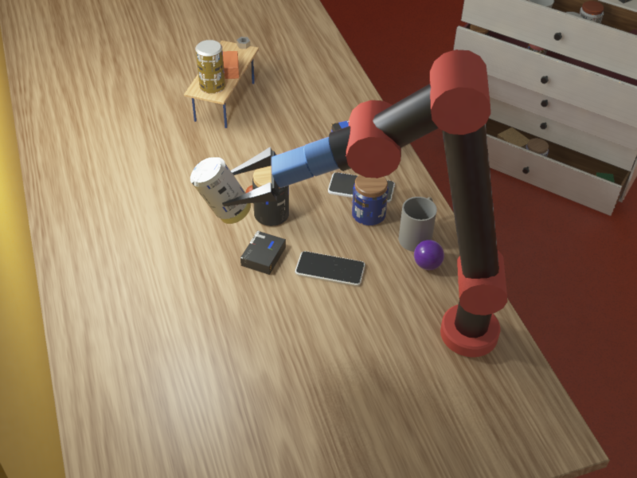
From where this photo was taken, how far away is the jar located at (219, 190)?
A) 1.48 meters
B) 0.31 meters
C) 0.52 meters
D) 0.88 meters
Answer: A) 1.48 meters
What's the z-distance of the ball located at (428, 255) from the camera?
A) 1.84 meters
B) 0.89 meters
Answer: A) 1.84 meters
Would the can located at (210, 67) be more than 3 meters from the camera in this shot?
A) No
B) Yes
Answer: A) No
